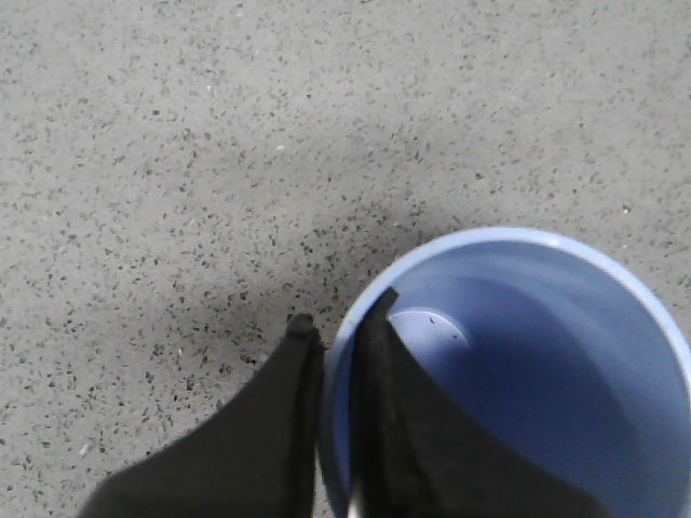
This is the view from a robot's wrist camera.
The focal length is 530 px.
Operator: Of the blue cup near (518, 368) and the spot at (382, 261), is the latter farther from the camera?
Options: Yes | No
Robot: Yes
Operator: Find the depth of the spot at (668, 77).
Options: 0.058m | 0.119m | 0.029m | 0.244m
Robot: 0.244m
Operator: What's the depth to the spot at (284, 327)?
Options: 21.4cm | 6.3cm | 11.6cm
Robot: 21.4cm
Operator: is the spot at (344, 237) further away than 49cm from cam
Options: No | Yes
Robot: No
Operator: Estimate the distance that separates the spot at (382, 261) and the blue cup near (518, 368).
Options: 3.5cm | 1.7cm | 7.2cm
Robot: 7.2cm
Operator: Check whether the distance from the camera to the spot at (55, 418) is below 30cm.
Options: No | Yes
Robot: Yes
